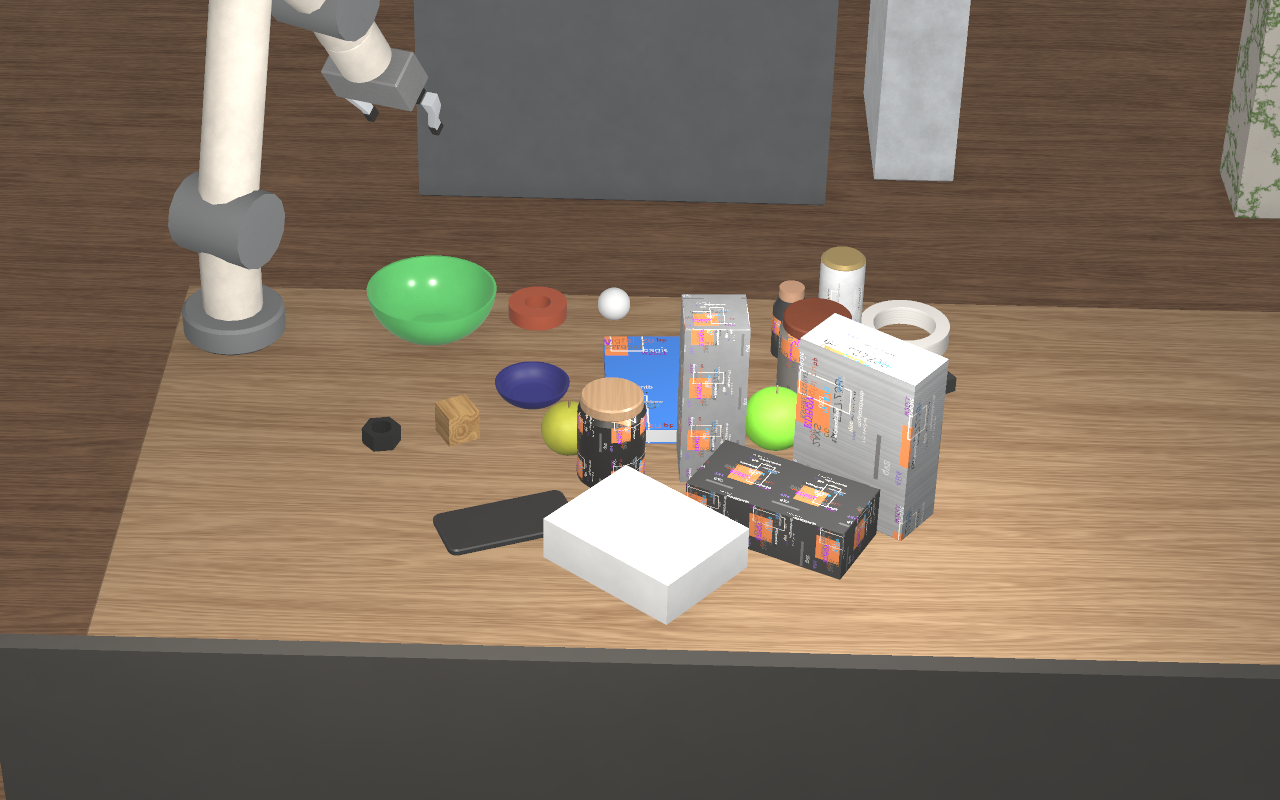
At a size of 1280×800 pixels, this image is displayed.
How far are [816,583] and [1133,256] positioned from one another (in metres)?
2.381

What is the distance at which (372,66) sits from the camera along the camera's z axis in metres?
3.306

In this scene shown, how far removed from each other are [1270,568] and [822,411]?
51.1cm

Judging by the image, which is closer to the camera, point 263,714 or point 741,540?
point 263,714

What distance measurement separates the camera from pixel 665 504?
288.4 cm

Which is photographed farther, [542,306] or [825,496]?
[542,306]

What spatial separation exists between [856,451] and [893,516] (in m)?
0.082

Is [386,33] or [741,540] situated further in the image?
[386,33]

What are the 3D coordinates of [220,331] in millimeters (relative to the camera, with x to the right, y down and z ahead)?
(-497, -81, 3187)

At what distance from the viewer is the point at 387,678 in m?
2.386

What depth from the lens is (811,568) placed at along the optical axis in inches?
113.28

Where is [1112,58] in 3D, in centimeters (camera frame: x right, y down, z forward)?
(101.3, -73.2, 576.5)

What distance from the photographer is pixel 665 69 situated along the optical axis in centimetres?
504.8

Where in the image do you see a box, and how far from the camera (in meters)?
(645, 544), 2.824 meters

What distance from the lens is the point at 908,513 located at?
291.5cm

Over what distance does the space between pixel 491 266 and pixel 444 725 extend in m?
2.638

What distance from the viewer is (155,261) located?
498.5 cm

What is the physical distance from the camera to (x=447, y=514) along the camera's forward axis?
2936 millimetres
